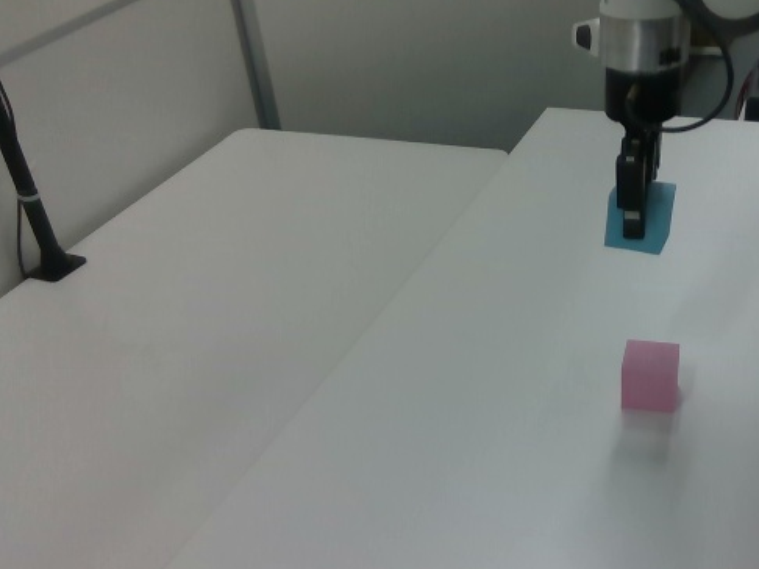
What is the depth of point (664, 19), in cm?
88.9
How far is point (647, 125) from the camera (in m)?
0.95
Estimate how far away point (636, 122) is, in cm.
94.8
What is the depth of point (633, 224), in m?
1.01
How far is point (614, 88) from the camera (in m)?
0.94
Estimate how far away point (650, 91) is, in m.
0.93
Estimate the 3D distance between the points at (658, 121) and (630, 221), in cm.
10.9
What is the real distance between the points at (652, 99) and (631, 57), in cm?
4.8
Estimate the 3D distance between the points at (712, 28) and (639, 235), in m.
0.26
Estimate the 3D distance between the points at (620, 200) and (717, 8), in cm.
23.4
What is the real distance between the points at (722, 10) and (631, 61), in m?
0.14
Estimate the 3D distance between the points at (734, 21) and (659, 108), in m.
0.16
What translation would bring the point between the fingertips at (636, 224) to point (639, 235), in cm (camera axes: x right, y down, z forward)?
-0.1, 1.6, -3.0
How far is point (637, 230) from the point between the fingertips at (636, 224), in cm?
3.7
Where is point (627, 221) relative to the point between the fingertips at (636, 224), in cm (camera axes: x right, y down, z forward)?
-1.7, 0.3, -4.2
